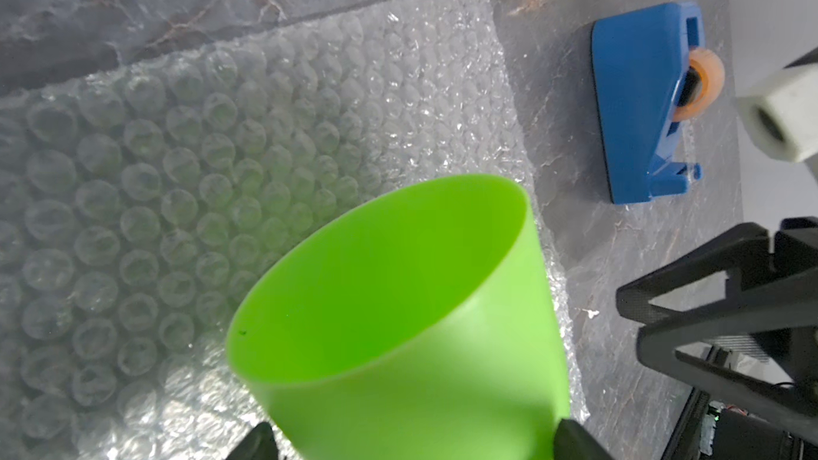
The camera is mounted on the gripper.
Lining the jaws up with the bubble wrap at (72, 221) requires a translation of 8.3 centimetres to the left and 4.2 centimetres up.
The bubble wrap at (72, 221) lies ahead of the gripper tips, along the gripper axis, by 2.2 centimetres.
